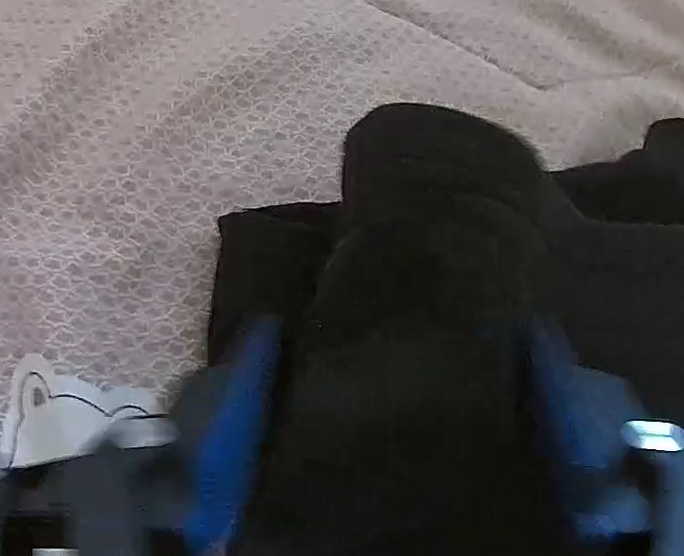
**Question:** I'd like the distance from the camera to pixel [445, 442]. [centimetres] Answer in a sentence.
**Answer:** The camera sees pixel [445, 442] at a depth of 10.2 centimetres.

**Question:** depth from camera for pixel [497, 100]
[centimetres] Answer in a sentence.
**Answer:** The distance between the lens and pixel [497, 100] is 18.5 centimetres.

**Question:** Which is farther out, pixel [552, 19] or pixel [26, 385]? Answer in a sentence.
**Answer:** Given pixel [552, 19] and pixel [26, 385], the farther one from the lens is pixel [552, 19].

